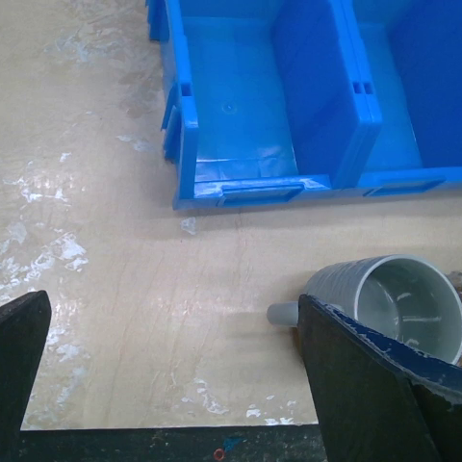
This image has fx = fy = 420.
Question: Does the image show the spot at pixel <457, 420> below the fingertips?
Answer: Yes.

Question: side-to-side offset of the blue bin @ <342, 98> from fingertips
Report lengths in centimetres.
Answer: 13.2 cm right.

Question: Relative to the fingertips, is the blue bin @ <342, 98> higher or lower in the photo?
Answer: Higher.

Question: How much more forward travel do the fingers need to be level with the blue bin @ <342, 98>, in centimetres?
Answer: 23.4 cm.

